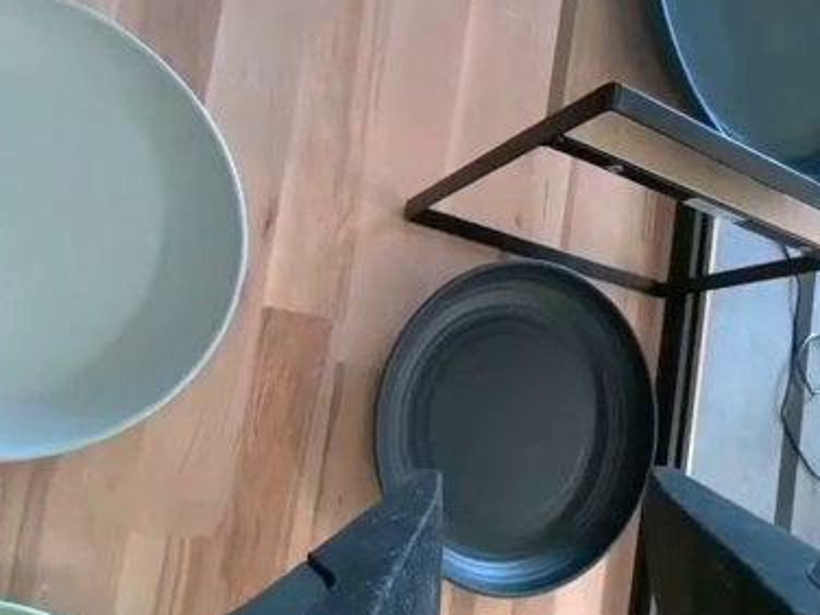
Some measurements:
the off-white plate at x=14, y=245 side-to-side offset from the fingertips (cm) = left: 21.7
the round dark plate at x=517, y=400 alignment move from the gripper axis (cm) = right: 1.0 / down: 11.1
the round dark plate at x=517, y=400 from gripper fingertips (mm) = 329
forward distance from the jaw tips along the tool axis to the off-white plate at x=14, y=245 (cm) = 21.2
